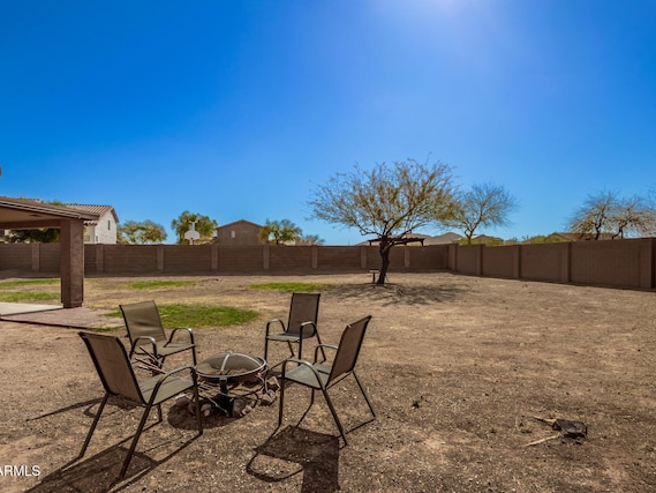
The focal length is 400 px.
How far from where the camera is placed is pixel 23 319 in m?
8.19

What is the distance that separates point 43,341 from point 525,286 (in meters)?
15.9

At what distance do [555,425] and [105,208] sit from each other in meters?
42.0

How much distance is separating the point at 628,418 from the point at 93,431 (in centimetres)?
451

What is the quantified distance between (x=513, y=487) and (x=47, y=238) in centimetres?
3615

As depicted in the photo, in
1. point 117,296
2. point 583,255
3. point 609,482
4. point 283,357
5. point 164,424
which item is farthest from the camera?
point 583,255

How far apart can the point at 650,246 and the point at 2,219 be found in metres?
20.6

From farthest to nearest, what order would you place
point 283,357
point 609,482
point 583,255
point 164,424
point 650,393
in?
point 583,255, point 283,357, point 650,393, point 164,424, point 609,482

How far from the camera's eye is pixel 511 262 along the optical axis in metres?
21.2

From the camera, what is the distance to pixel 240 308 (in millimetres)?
10270

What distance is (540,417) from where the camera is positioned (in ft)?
11.7

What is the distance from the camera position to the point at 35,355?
5.63 meters

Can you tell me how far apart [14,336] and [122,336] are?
6.22ft

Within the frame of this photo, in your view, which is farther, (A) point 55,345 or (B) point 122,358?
(A) point 55,345

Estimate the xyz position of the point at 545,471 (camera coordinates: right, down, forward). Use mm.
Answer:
(1490, 1538, 2705)

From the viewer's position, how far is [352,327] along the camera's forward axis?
3.16 m

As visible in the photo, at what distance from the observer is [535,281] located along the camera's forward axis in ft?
62.1

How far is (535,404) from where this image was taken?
12.6 ft

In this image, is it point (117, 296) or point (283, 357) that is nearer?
point (283, 357)

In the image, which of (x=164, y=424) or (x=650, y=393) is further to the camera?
(x=650, y=393)

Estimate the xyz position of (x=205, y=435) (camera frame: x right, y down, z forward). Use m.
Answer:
(-0.99, 1.53, 3.19)

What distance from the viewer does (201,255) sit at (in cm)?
2647

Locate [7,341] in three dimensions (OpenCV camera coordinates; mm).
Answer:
(-5275, 1558, 6500)
